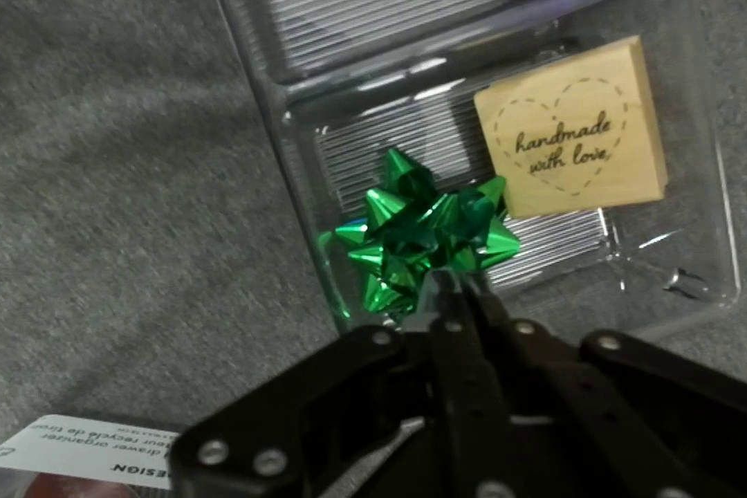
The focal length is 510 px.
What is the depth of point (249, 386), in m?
0.220
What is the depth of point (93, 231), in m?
0.201
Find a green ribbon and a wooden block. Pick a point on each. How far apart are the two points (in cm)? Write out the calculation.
Green ribbon: at (438, 227), depth ≈ 17.5 cm
Wooden block: at (569, 132), depth ≈ 17.0 cm
Difference across the image ≈ 5.3 cm
Depth difference = 17.5 - 17.0 = 0.5 cm
Straight-line distance = √(difference across the image² + depth difference²) = √(5.3² + 0.5²) = 5.3 cm
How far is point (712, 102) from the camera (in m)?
0.213
